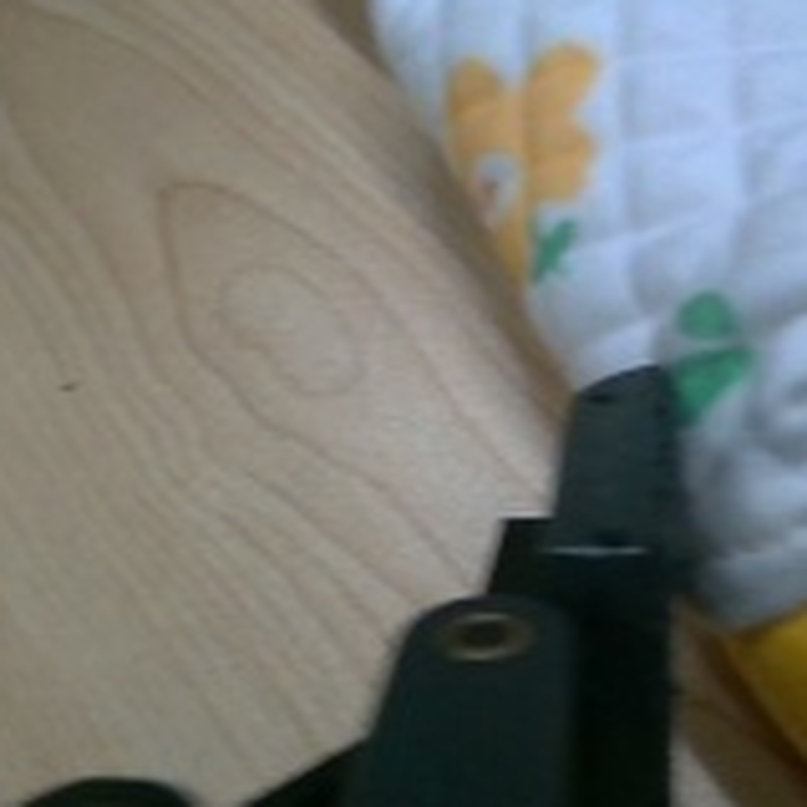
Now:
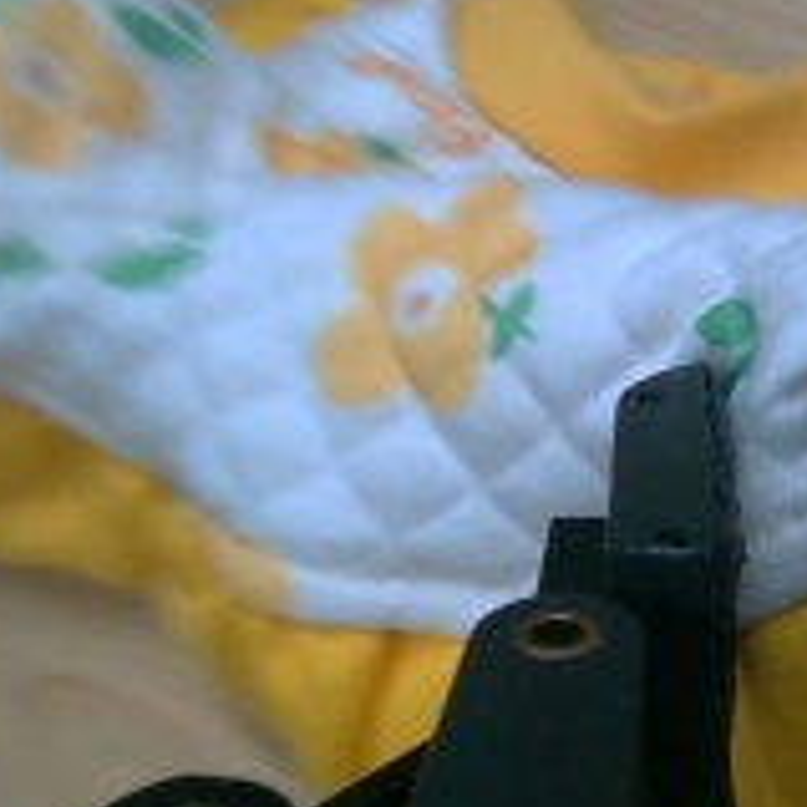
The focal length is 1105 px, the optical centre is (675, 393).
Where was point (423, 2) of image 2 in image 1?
out of view
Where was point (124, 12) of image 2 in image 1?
out of view
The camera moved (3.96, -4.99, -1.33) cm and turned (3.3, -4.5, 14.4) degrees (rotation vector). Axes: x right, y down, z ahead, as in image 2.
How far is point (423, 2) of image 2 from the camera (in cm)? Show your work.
Match in image 1: out of view, so can't triangulate
Depth by eye ≈ 21.2 cm
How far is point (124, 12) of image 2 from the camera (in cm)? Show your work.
Match in image 1: out of view, so can't triangulate
Depth by eye ≈ 16.7 cm
